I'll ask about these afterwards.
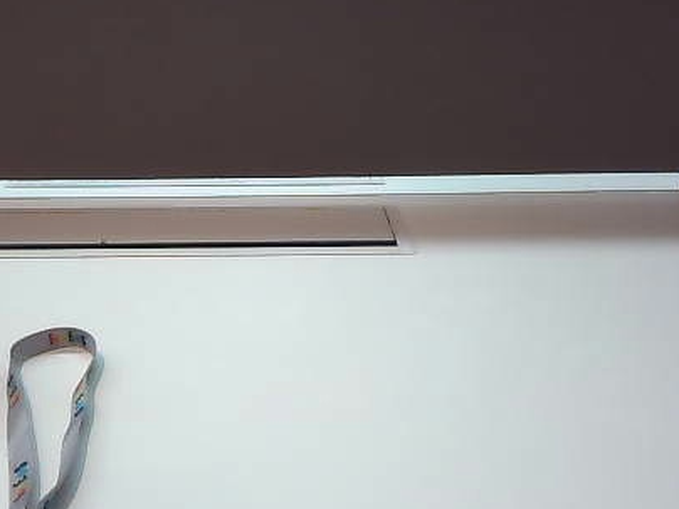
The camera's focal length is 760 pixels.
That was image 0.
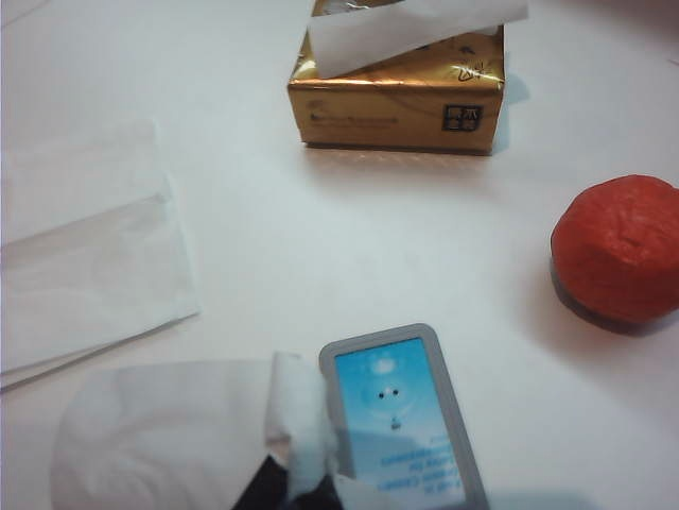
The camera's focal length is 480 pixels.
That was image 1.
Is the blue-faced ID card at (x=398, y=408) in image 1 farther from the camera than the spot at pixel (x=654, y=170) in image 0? no
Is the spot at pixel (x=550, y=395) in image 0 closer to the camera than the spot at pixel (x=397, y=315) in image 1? no
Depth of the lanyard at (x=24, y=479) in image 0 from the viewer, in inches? 13.7 in
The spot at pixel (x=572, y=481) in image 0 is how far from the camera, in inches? 14.7 in
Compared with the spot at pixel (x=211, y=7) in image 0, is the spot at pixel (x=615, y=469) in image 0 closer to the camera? yes
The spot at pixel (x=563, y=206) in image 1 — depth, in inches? 12.1 in
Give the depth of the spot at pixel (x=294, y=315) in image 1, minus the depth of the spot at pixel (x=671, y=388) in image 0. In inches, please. -6.5 in
